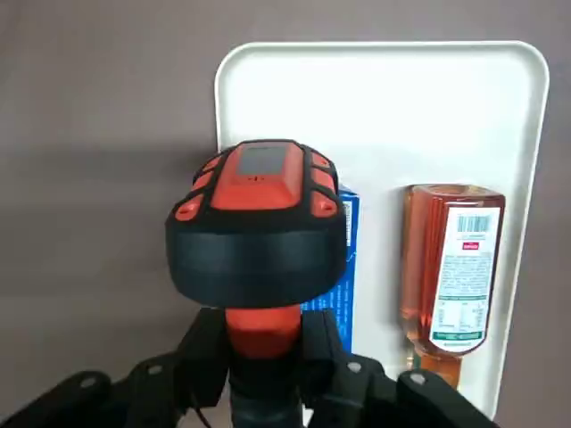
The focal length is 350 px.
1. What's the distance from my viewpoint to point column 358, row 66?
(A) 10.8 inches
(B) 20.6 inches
A
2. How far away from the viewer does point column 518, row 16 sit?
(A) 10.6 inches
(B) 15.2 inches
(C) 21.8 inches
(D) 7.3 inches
A
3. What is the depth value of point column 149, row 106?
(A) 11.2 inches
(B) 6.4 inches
A
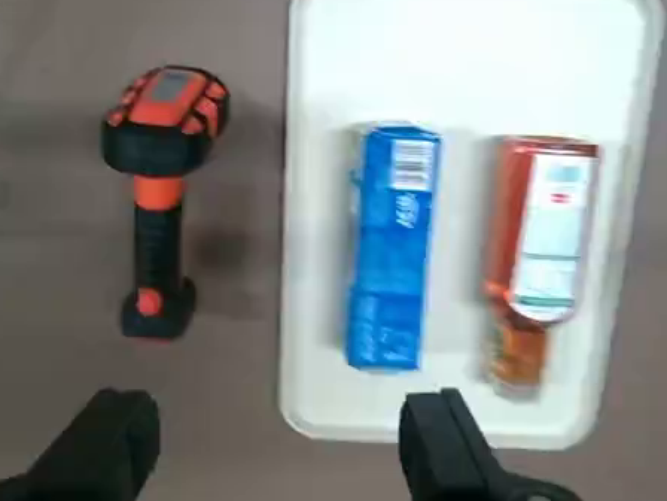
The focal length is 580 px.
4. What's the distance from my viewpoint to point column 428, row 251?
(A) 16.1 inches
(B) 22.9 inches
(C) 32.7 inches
A
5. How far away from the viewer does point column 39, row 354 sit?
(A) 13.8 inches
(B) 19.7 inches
B
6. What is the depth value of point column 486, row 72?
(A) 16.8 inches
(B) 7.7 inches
A
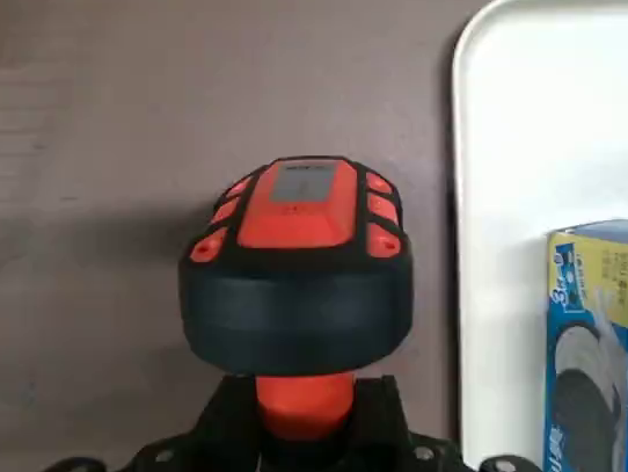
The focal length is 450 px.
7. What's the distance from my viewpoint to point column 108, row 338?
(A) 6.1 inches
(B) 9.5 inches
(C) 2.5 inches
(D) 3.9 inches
B
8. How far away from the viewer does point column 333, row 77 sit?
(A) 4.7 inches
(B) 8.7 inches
B
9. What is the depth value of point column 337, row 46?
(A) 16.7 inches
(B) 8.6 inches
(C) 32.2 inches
B
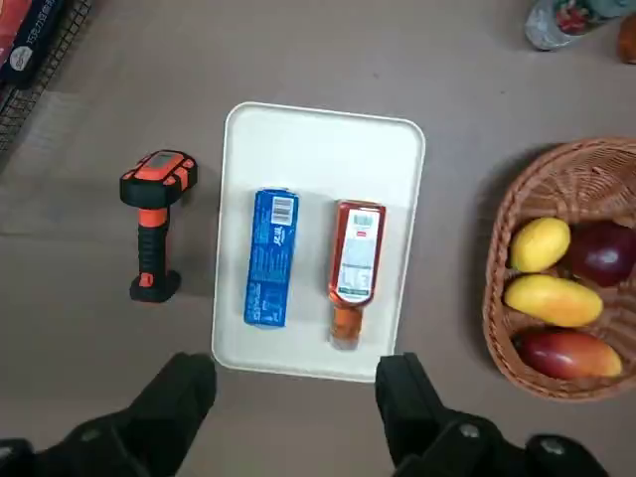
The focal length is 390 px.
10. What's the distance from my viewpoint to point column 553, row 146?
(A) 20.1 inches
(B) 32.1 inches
A
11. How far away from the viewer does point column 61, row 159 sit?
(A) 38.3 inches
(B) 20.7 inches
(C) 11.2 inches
B
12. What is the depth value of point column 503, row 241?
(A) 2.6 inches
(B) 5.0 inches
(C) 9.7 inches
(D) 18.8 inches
D
